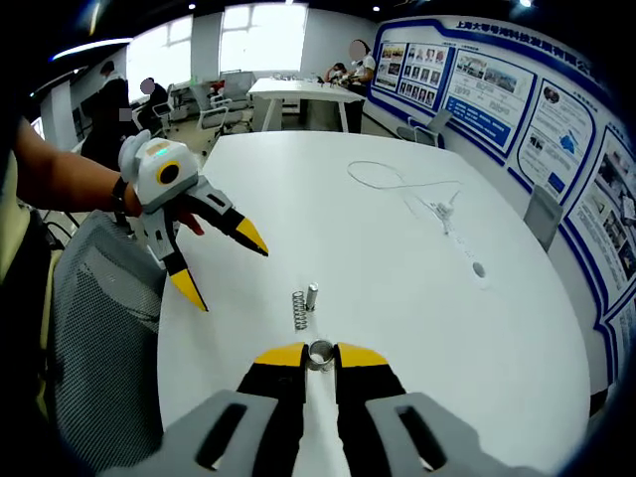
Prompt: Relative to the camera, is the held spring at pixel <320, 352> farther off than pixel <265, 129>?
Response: nope

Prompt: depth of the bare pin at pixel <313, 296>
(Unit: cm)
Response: Roughly 24.6 centimeters.

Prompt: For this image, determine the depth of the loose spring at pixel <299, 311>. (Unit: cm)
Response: It's roughly 27.1 centimeters from the lens.

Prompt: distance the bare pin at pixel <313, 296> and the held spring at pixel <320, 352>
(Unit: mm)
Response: Estimated: 124 millimeters.

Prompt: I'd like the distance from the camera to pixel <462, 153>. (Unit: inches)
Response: It's about 74.3 inches away.

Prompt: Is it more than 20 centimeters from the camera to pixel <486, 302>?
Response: yep

